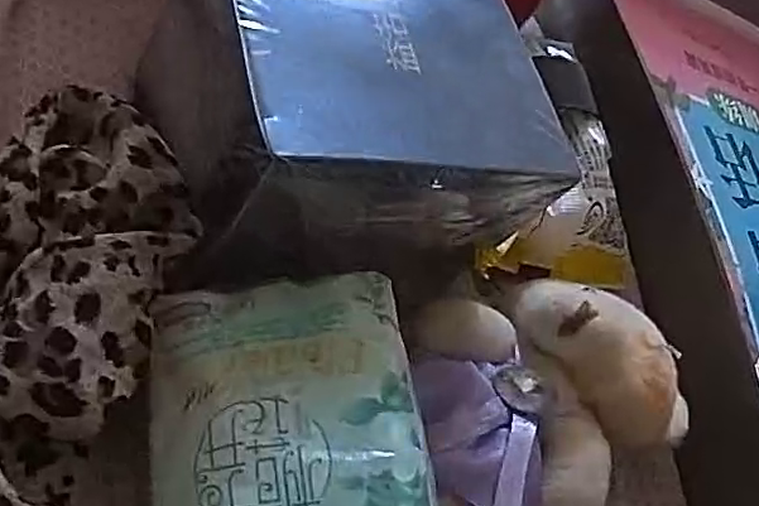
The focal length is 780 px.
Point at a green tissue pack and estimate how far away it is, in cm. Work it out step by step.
Position in the image: (297, 473)
Opposite edges: (149, 490), (429, 456)
Size in the image = √((429 - 149)² + (490 - 456)²) = 282 px
True size ≈ 5.0 cm
Distance from the camera = focal length × true size / size in the image = 780 × 5.0 / 282 = 13.8 cm
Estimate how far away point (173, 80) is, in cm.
16.7
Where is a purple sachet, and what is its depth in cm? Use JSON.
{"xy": [474, 442], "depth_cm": 15.7}
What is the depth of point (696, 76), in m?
0.29
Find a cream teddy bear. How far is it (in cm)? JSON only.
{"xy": [600, 379], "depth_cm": 16.9}
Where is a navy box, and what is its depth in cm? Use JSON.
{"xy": [373, 76], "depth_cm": 14.1}
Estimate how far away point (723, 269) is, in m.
0.19
